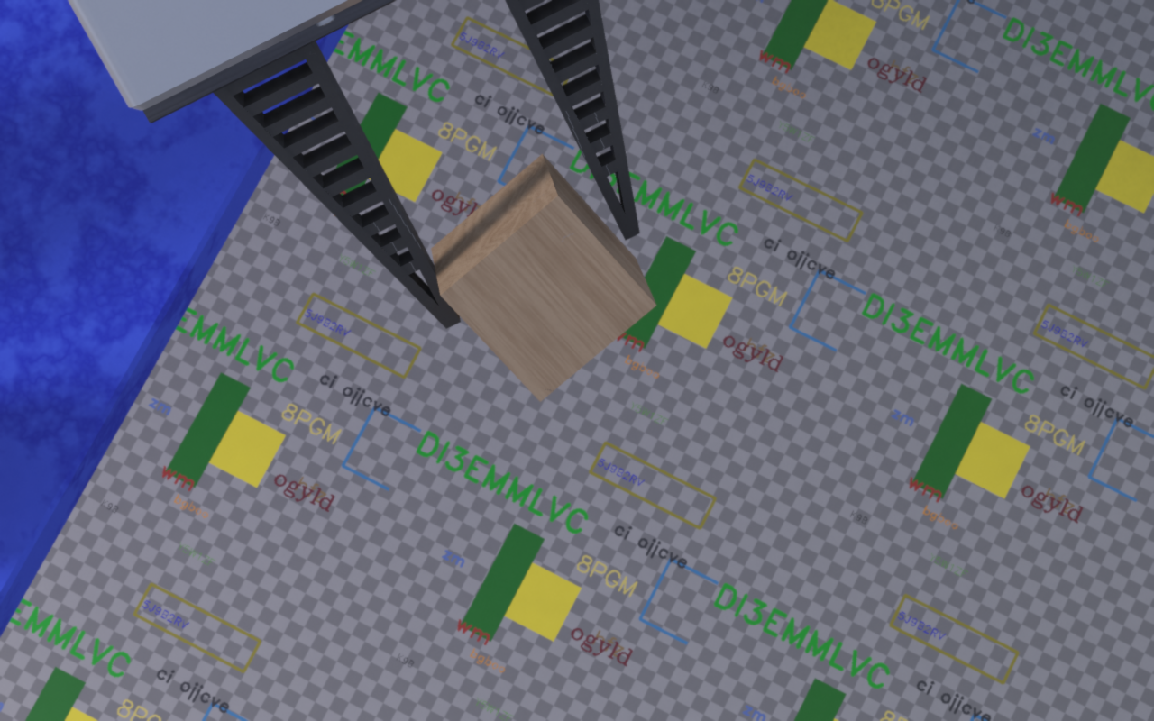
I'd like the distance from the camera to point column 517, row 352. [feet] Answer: Approximately 2.1 ft.
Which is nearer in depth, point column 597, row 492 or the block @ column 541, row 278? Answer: The block @ column 541, row 278 is in front.
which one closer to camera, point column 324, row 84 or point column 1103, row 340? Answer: That's point column 324, row 84.
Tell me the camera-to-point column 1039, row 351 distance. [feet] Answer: About 5.6 ft from the camera.
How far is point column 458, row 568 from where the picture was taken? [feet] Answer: That's 5.5 ft.
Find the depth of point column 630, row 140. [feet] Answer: Somewhere near 5.7 ft.
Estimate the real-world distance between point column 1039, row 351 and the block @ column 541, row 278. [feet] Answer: That's roughly 3.6 ft.
